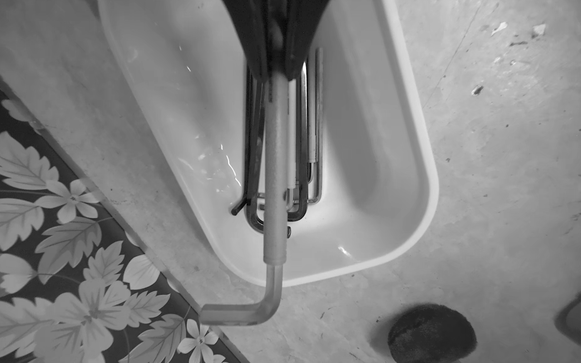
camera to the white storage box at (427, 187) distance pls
13.0 cm
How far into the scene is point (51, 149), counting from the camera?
24.4 cm
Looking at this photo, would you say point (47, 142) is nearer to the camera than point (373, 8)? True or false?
False
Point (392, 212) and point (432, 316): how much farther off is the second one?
3.1 cm
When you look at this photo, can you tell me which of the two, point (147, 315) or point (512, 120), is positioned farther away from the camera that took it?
Point (147, 315)
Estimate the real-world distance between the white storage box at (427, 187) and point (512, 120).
10.5 cm
